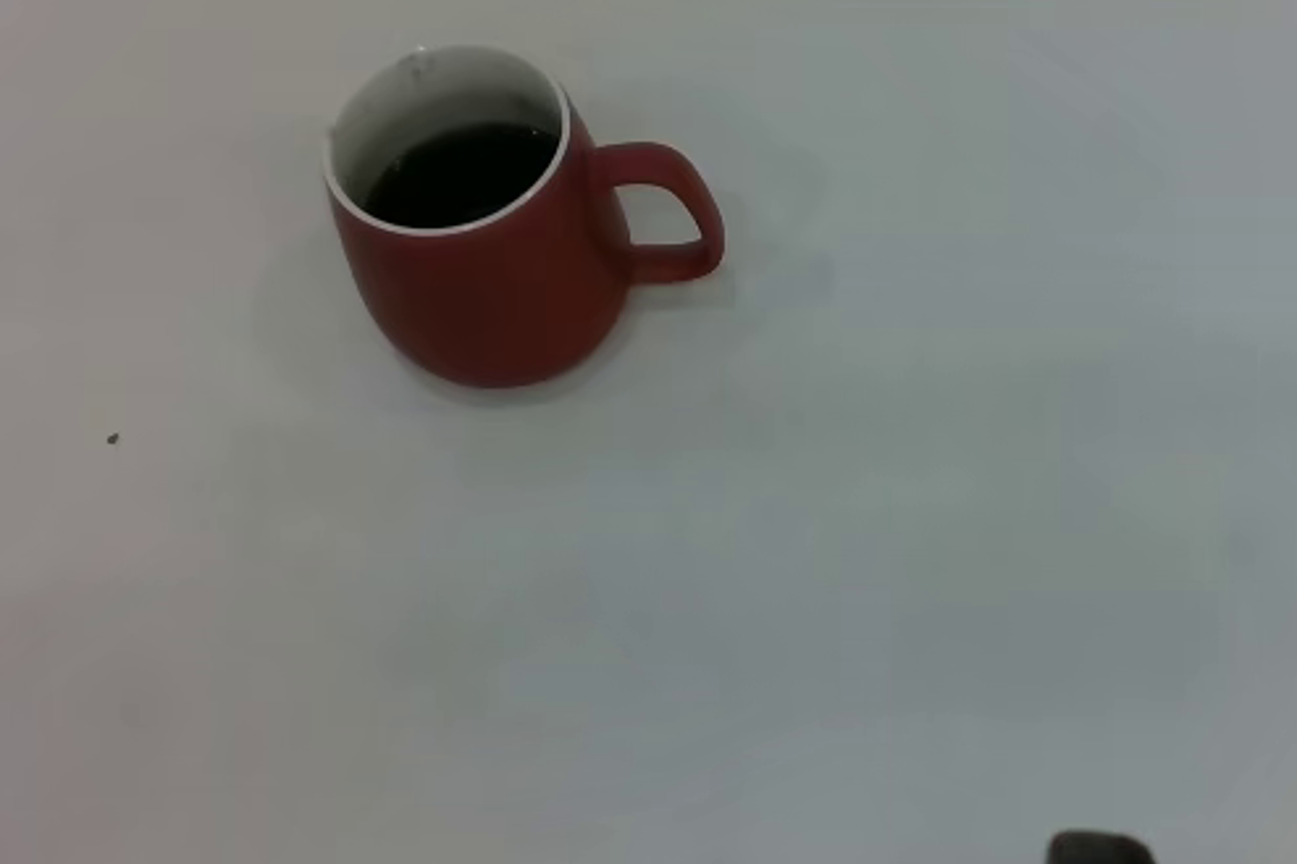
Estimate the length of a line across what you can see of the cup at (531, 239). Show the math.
Physical span ≈ 11.3 cm
Opposite edges: (407, 57), (602, 343)
Span in pixels = √((602 - 407)² + (343 - 57)²) = 346 px
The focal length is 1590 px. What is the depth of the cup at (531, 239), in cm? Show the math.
Depth = focal length × physical span / span in pixels = 1590 × 11.3 / 346 = 51.9 cm
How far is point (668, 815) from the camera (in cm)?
49.8
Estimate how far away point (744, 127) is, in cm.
63.4
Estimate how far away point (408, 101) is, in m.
0.539
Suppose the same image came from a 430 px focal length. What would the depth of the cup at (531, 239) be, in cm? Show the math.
Depth = focal length × physical span / span in pixels = 430 × 11.3 / 346 = 14.0 cm
